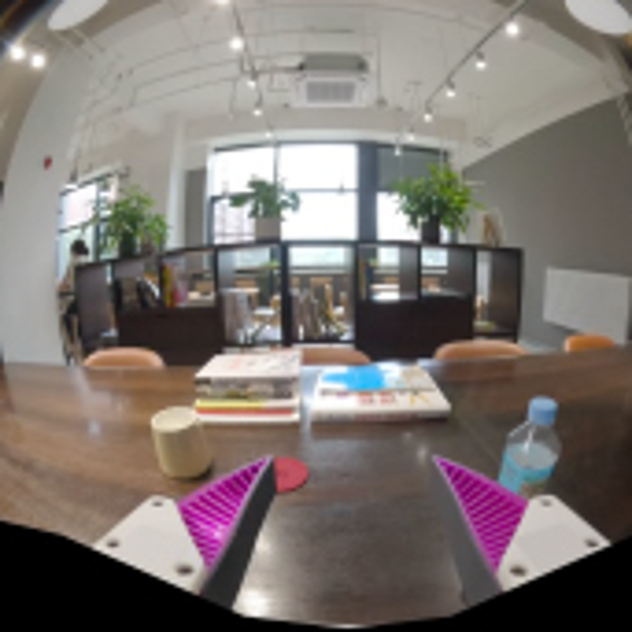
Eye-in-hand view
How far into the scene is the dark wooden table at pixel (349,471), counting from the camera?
44.9 centimetres
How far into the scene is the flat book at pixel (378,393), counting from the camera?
66.7 centimetres
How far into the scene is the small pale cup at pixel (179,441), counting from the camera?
41.4 centimetres
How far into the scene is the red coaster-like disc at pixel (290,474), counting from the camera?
43.9 centimetres
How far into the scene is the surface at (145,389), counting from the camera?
78.8 centimetres
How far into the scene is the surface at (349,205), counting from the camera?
609.5 centimetres
